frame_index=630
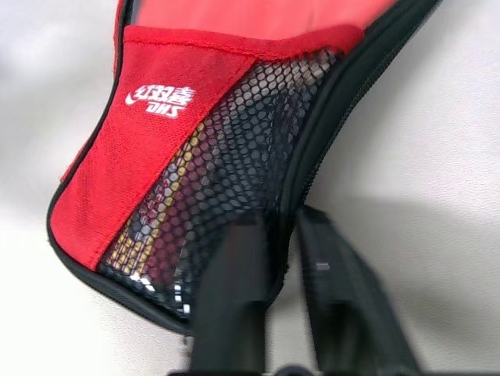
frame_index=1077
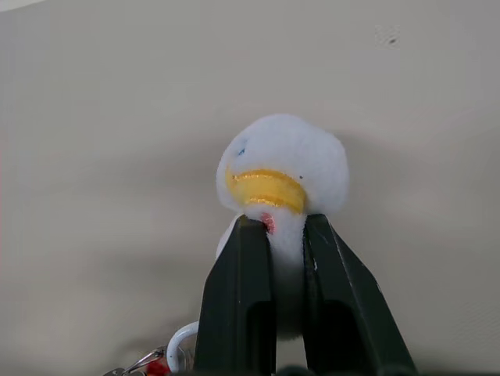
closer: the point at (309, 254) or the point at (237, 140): The point at (309, 254)
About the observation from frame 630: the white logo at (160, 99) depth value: 12.4cm
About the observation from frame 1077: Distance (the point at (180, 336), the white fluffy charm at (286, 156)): 6.1cm
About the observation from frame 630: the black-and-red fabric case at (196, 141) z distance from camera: 11.1cm
